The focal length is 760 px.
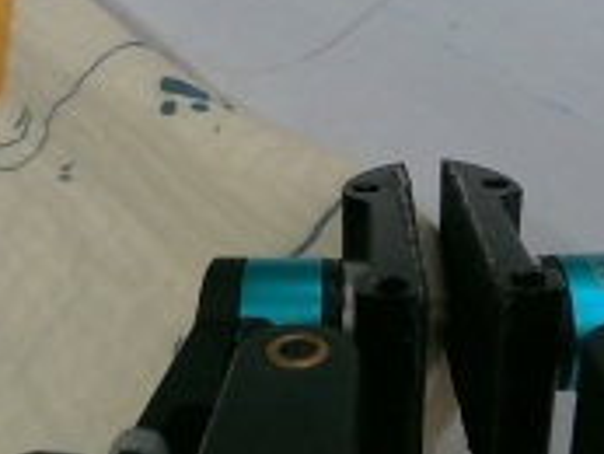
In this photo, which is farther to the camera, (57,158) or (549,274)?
(57,158)

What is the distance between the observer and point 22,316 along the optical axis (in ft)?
0.477

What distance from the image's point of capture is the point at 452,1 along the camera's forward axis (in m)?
0.161

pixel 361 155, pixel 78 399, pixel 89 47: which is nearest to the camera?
pixel 78 399

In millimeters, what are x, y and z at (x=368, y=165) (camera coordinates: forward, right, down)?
(147, 13, -12)

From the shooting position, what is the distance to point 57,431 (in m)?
0.126

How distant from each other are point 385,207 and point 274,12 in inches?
3.75

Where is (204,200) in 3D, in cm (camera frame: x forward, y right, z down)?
(14.0, -1.8, -0.5)

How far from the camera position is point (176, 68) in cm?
16.4

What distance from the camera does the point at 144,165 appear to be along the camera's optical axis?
0.493 ft

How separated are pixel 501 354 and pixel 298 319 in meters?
0.022

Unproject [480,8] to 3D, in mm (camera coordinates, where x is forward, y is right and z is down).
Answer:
(158, 38, -46)

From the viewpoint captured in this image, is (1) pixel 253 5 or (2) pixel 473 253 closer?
(2) pixel 473 253

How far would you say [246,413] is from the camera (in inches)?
2.44

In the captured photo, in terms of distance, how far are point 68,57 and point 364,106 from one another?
68 millimetres

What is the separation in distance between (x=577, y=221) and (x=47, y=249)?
0.102m

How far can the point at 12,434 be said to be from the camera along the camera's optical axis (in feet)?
0.420

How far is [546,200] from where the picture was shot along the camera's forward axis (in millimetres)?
133

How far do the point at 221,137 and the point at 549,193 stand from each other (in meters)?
0.061

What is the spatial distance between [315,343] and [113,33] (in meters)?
0.122

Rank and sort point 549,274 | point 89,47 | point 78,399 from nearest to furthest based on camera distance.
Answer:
point 549,274 < point 78,399 < point 89,47

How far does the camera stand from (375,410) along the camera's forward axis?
78 mm

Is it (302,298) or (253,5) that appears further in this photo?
(253,5)
